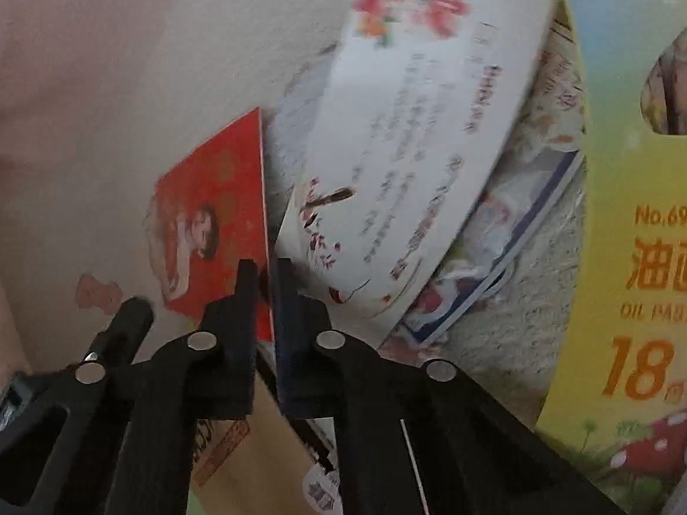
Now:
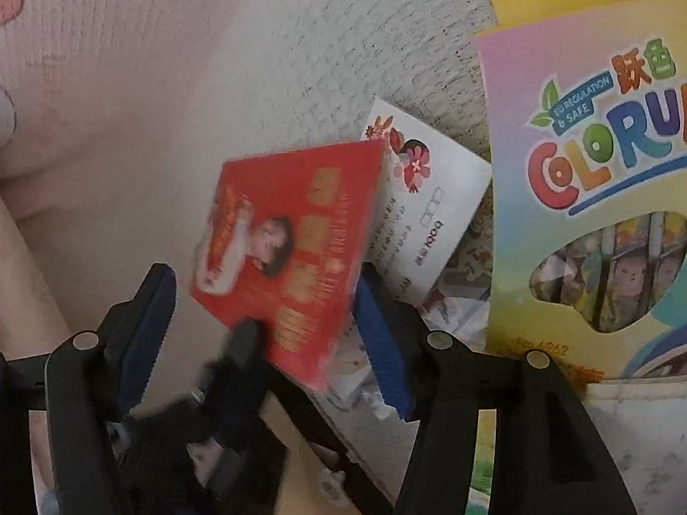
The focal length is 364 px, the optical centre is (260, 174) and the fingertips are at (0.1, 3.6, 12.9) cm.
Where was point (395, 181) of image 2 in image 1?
[417, 31]
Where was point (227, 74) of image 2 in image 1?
out of view
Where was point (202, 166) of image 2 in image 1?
[168, 102]
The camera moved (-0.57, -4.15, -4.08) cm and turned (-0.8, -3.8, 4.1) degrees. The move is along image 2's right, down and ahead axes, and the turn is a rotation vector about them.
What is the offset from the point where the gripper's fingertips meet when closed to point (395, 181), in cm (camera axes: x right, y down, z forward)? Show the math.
Match in image 1: (417, 31)
Lens distortion: too large to triangulate
Depth: about 11.2 cm
Right of the camera: about 4.4 cm
Down from the camera: about 0.2 cm
Offset = (right, down, depth) - fingertips = (4.4, 0.2, 11.2) - (0.1, 3.6, 12.9) = (4.3, -3.4, -1.7) cm
Between the fingers? no
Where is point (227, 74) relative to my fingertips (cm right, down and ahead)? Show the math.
Match in image 1: out of view, so can't triangulate
Depth: about 23.0 cm
Right of the camera: about -2.2 cm
Down from the camera: about -6.5 cm
Offset = (right, down, depth) - fingertips = (-2.2, -6.5, 23.0) - (0.1, 3.6, 12.9) = (-2.3, -10.1, 10.1) cm
Between the fingers? no
